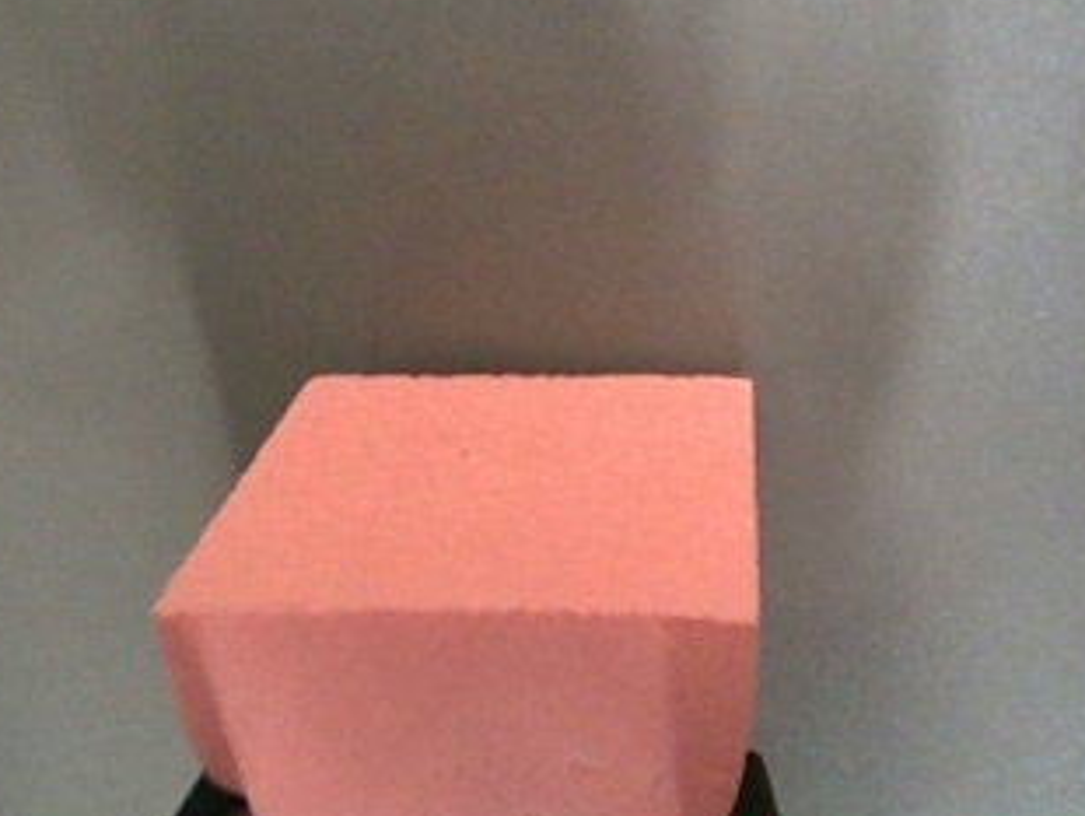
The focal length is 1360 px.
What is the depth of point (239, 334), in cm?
18.9
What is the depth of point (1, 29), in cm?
18.0
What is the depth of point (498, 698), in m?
0.127
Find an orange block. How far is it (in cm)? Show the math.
Position in the image: (460, 632)
Edge pixels: (194, 737), (747, 737)
Span in pixels = 747 − 194 = 553 px
Real span ≈ 5.4 cm
Distance from the camera = focal length × real span / span in pixels = 1360 × 5.4 / 553 = 13.3 cm
